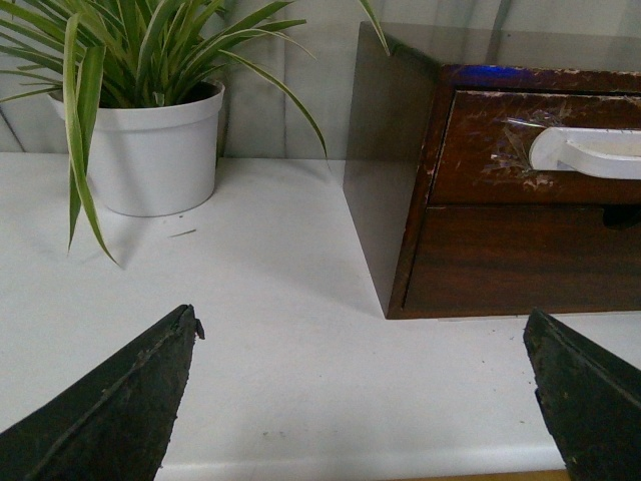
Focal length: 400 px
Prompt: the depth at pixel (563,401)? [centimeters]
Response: 8.5 cm

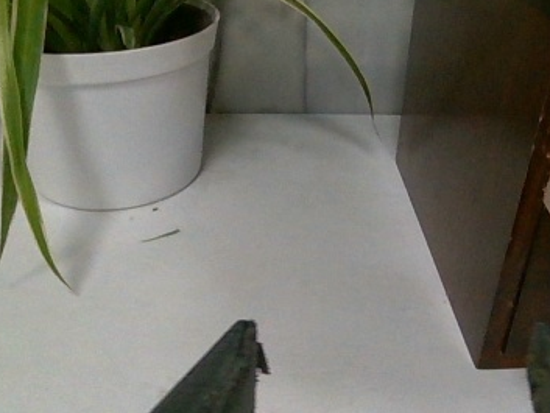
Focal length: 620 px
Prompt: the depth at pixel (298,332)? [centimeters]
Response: 37.3 cm

